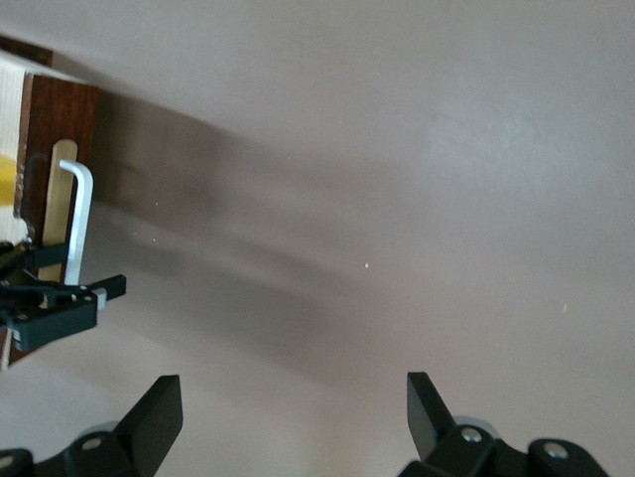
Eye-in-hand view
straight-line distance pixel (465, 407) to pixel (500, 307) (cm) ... 15.3
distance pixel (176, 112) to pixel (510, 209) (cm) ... 44.8
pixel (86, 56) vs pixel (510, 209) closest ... pixel (510, 209)
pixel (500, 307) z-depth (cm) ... 48.4
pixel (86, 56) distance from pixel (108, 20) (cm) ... 5.9
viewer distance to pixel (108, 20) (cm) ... 50.9
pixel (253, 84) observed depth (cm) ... 48.8
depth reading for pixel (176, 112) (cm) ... 51.8
